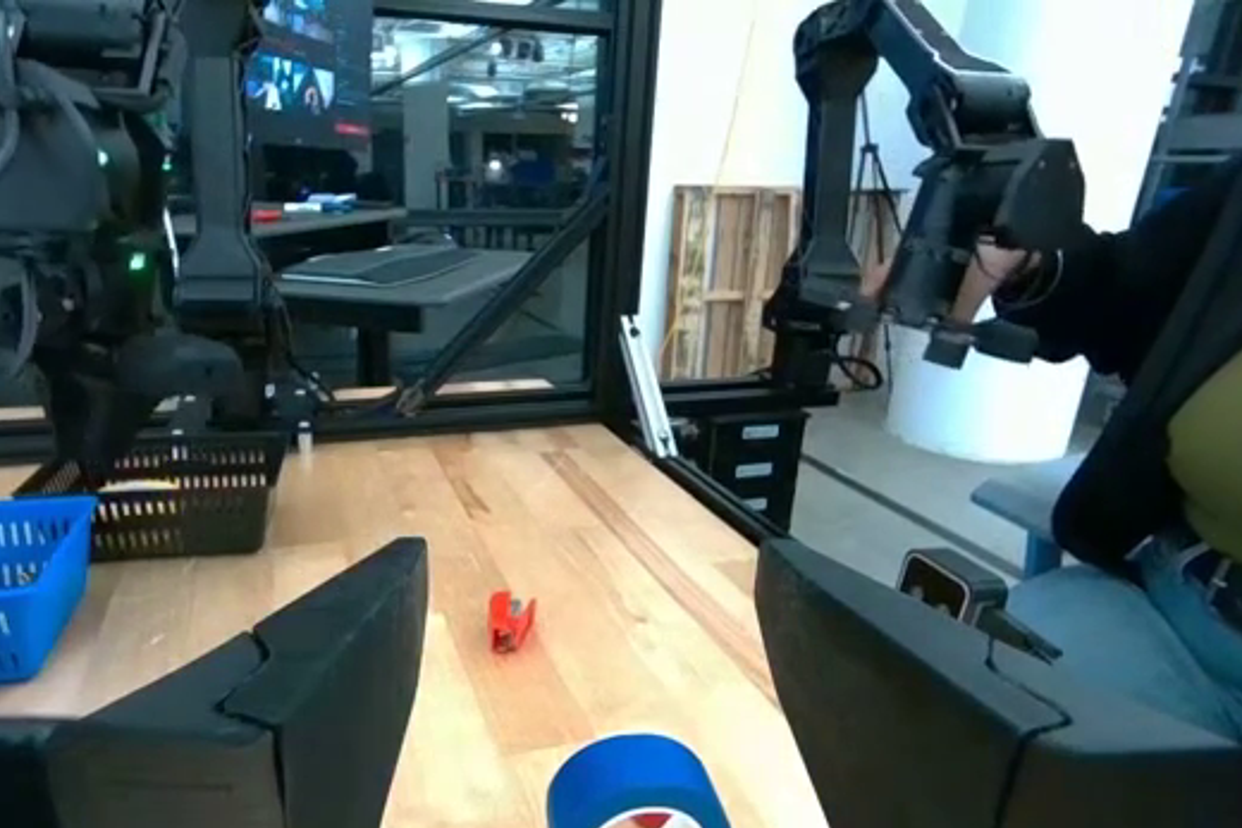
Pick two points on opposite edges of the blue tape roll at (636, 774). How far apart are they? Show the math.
Real size: about 6.0 cm
Opposite edges: (548, 796), (717, 796)
Size in the image = 717 - 548 = 169 px
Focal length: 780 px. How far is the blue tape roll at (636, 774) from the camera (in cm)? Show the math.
Depth = focal length * real size / size in the image = 780 * 6.0 / 169 = 27.7 cm
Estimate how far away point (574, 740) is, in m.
0.361
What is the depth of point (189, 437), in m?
0.579
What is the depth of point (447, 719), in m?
0.370
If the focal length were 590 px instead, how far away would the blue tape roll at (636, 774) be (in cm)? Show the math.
Depth = focal length * real size / size in the image = 590 * 6.0 / 169 = 20.9 cm
